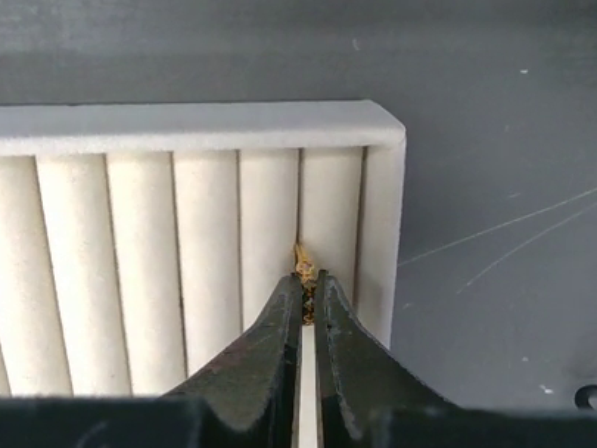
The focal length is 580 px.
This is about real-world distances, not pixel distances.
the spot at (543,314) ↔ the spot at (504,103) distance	77 millimetres.
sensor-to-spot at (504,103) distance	159 millimetres.
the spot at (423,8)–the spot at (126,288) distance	104 millimetres.
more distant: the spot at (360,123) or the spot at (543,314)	The spot at (543,314).
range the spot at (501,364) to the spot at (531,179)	68 millimetres.
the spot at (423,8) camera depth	145 millimetres.
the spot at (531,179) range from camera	170 millimetres.
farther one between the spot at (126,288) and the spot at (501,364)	The spot at (501,364).
